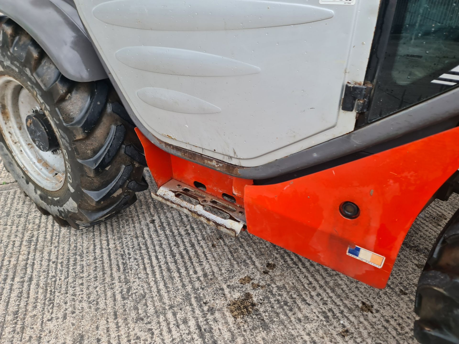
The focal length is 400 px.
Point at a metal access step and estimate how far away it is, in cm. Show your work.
Location: (203, 206)
Edges: (160, 187), (246, 226)
Span in pixels = √((246 − 160)² + (226 − 187)²) = 94 px
Actual span ≈ 42.9 cm
Depth = focal length × actual span / span in pixels = 400 × 42.9 / 94 = 182.6 cm
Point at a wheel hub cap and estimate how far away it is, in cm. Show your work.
Location: (41, 131)
Edges: (32, 109), (51, 150)
Span in pixels = √((51 − 32)² + (150 − 109)²) = 45 px
Actual span ≈ 21.8 cm
Depth = focal length × actual span / span in pixels = 400 × 21.8 / 45 = 193.8 cm
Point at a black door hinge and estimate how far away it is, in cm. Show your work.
Location: (356, 97)
Edges: (344, 110), (370, 83)
Span in pixels = √((370 − 344)² + (110 − 83)²) = 37 px
Actual span ≈ 11.1 cm
Depth = focal length × actual span / span in pixels = 400 × 11.1 / 37 = 120.0 cm
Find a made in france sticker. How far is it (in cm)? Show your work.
Location: (366, 256)
Edges: (347, 249), (384, 263)
Span in pixels = √((384 − 347)² + (263 − 249)²) = 40 px
Actual span ≈ 13.1 cm
Depth = focal length × actual span / span in pixels = 400 × 13.1 / 40 = 131.0 cm
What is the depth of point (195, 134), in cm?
154.0
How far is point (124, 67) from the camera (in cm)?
155.7
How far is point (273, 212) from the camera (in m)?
1.489
